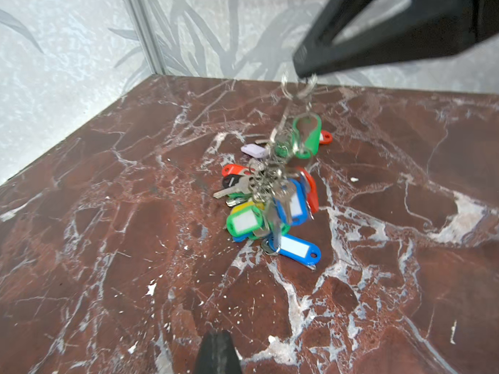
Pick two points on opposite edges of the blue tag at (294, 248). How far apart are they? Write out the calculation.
True size ≈ 3.7 cm
Endpoints: (280, 243), (320, 258)
Apparent size = √((320 - 280)² + (258 - 243)²) = 43 px
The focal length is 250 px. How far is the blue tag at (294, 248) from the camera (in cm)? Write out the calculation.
Distance = focal length · true size / apparent size = 250 · 3.7 / 43 = 21.5 cm
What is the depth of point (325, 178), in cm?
28.4
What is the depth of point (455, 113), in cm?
30.5
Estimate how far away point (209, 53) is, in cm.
57.5
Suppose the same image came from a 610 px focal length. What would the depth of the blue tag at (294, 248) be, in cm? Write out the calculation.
Distance = focal length · true size / apparent size = 610 · 3.7 / 43 = 52.5 cm
